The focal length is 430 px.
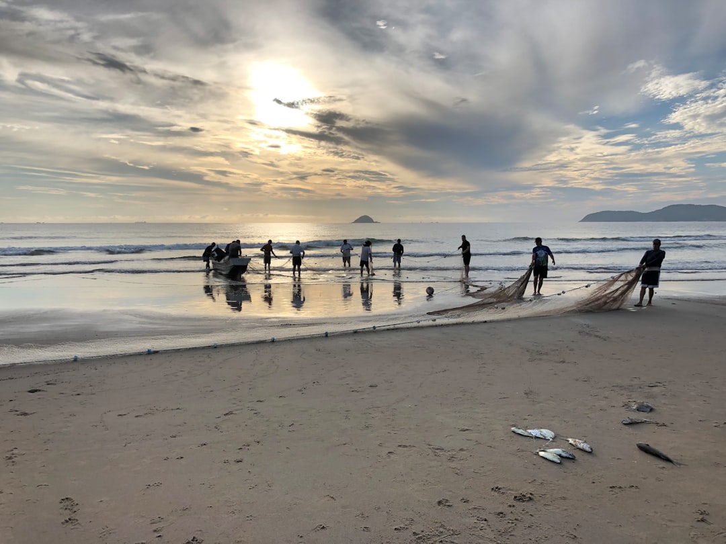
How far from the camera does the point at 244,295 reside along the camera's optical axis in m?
15.1

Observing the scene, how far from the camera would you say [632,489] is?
3.29m

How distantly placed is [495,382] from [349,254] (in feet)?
64.7

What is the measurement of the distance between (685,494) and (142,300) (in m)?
14.5

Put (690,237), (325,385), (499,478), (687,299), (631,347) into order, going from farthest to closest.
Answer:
(690,237) → (687,299) → (631,347) → (325,385) → (499,478)

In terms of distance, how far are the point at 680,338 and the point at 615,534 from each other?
21.9 feet

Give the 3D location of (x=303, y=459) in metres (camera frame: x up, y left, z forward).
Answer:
(-1.66, 0.53, 3.78)

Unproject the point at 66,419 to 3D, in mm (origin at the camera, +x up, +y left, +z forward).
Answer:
(-1608, 3235, 4637)

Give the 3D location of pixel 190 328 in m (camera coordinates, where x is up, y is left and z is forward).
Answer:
(-1.29, 3.91, 9.65)

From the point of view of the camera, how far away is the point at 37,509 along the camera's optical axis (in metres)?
3.12

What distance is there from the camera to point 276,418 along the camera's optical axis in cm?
460

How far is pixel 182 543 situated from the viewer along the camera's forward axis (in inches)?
108

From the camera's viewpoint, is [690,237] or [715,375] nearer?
[715,375]

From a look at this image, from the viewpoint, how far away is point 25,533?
2879mm

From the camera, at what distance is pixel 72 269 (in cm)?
2623

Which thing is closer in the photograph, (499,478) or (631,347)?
(499,478)

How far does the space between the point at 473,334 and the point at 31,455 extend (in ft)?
22.5

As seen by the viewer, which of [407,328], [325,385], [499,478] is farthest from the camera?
[407,328]

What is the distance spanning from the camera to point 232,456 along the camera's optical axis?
12.5 feet

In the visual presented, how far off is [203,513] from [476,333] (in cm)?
642

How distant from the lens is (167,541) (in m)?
2.78

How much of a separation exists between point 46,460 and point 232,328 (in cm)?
588
